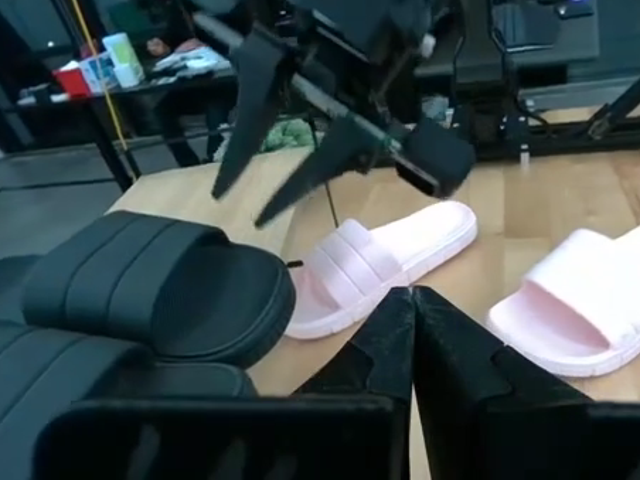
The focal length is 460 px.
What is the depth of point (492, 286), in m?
0.46
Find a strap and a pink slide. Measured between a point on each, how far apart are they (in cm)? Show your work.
Strap: pixel (351, 265), depth ≈ 44.7 cm
Pink slide: pixel (609, 289), depth ≈ 35.2 cm
Difference in the image plane ≈ 20.3 cm
Depth difference = 44.7 − 35.2 = 9.5 cm
Straight-line distance = √(difference in the image plane² + depth difference²) = √(20.3² + 9.5²) = 22.4 cm
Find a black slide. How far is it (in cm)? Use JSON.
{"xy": [149, 282], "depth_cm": 21.8}
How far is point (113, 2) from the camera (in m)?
3.06
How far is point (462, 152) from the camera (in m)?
0.25
